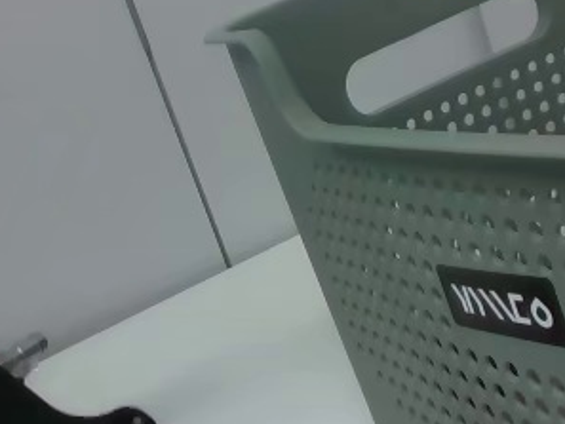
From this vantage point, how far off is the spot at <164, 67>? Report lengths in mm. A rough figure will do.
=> approx. 792 mm
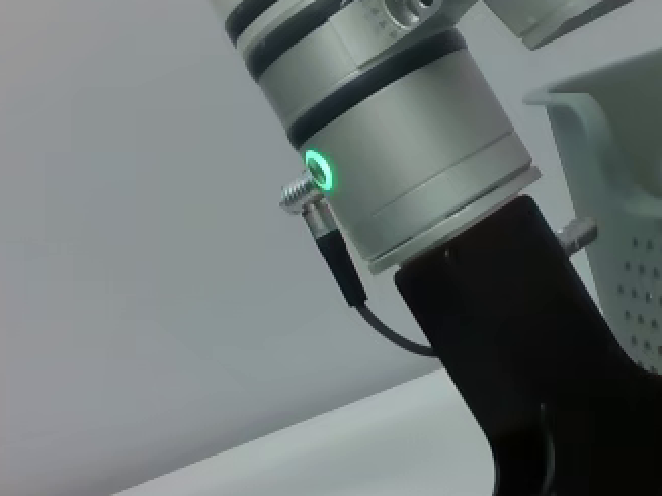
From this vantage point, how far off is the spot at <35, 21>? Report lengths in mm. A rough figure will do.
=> approx. 735 mm
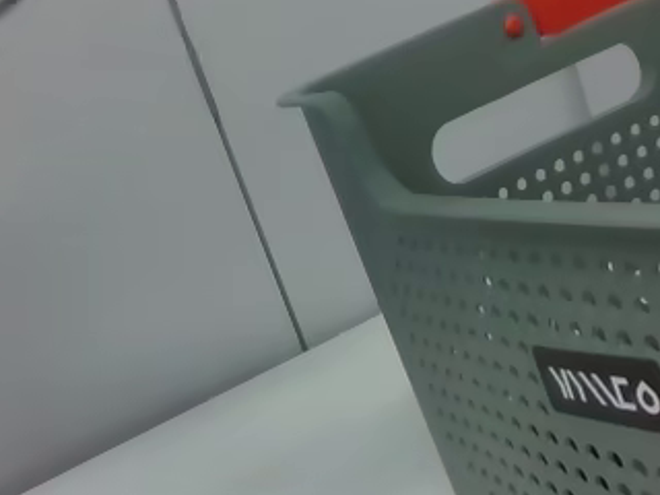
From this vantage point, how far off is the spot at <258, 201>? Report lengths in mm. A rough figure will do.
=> approx. 808 mm
